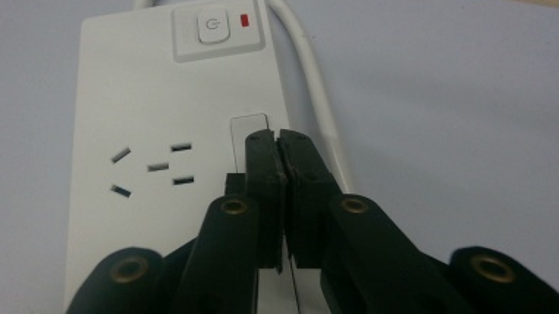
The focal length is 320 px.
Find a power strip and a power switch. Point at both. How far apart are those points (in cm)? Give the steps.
Power strip: at (179, 88), depth: about 12.9 cm
Power switch: at (214, 33), depth: about 13.4 cm
Gap across the image: about 2.8 cm
Depth gap = 13.4 - 12.9 = 0.5 cm
Total distance = sqrt(gap across the image^2 + depth gap^2) = sqrt(2.8^2 + 0.5^2) = 2.8 cm
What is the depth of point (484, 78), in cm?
14.7
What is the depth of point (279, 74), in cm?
12.8
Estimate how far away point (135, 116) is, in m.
0.126
